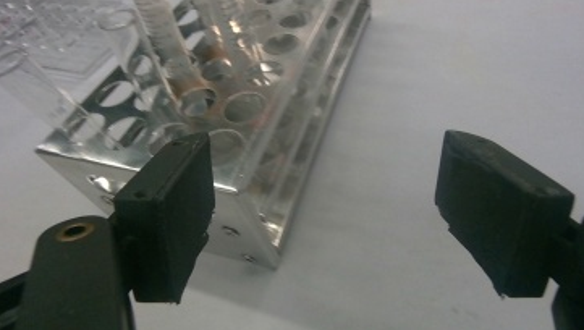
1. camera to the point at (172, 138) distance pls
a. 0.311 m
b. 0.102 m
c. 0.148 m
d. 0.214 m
c.
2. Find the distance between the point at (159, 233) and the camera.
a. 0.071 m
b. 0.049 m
a.
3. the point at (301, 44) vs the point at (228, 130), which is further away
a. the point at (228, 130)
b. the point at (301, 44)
b.
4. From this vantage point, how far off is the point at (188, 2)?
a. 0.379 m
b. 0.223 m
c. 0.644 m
b.
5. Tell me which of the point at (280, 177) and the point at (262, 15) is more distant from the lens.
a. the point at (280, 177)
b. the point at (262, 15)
b.
